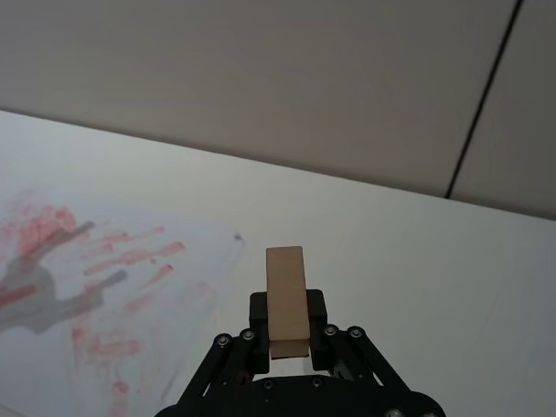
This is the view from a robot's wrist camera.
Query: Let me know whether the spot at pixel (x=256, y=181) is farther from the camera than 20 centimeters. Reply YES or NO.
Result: YES
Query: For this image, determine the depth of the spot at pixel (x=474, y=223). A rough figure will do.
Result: around 34 centimeters
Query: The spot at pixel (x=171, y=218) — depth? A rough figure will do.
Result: around 39 centimeters
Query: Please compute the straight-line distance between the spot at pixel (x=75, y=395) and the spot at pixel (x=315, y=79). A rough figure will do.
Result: around 34 centimeters
